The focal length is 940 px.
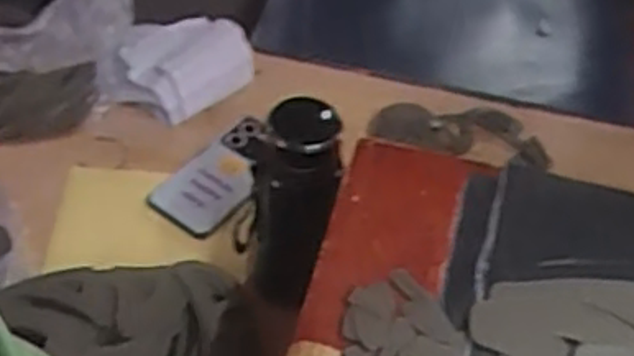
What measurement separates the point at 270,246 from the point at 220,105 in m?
0.259

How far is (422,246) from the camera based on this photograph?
0.641m

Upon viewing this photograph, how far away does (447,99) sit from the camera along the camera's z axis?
1.132 m

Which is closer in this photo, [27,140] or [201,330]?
[201,330]

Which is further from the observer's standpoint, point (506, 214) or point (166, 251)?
point (166, 251)

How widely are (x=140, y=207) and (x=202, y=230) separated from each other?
0.069 m

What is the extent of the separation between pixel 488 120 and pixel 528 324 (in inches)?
20.56

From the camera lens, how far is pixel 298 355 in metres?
0.550

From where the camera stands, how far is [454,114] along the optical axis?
3.653 ft

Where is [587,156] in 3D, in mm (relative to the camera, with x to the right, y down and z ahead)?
(310, -24, 1083)

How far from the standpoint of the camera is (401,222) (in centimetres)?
66.1

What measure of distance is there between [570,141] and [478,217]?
468 millimetres

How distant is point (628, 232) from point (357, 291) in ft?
0.647

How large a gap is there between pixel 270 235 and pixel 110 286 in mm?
156

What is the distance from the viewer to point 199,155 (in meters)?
1.036

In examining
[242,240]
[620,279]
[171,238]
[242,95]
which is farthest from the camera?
[242,95]

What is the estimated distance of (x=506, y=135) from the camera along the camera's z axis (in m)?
1.089

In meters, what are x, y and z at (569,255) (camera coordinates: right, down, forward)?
(0.169, 0.052, 0.633)

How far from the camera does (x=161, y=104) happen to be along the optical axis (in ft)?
3.422

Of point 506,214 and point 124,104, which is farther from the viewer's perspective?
point 124,104

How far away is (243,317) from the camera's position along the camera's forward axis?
799 mm

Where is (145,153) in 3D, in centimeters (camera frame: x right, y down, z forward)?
(-19.0, -2.7, 103.2)

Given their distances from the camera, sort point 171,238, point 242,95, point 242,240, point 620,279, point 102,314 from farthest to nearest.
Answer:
point 242,95 → point 171,238 → point 242,240 → point 102,314 → point 620,279
